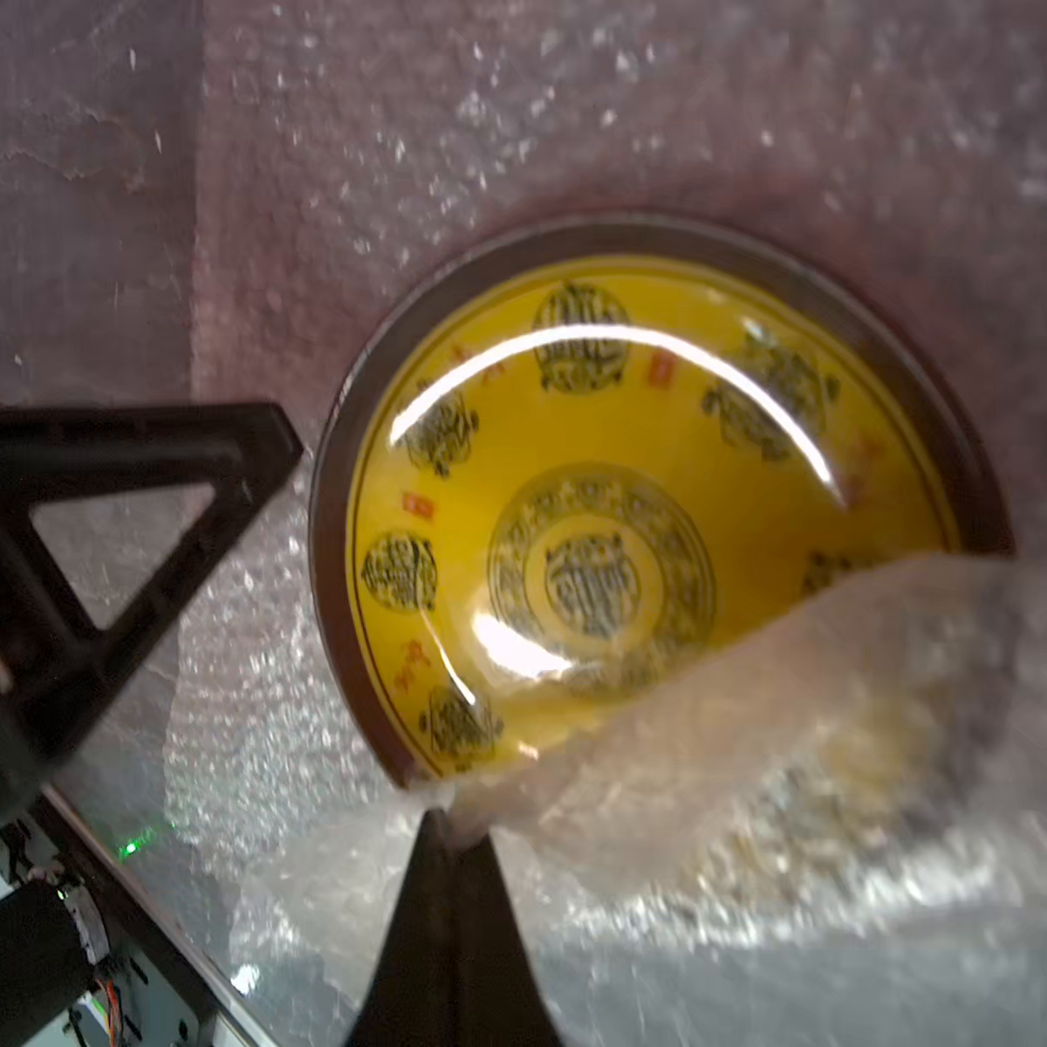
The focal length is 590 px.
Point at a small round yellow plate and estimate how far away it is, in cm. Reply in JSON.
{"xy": [637, 434], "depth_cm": 13.6}
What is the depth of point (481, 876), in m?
0.078
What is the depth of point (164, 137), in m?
0.206
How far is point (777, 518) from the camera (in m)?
0.124
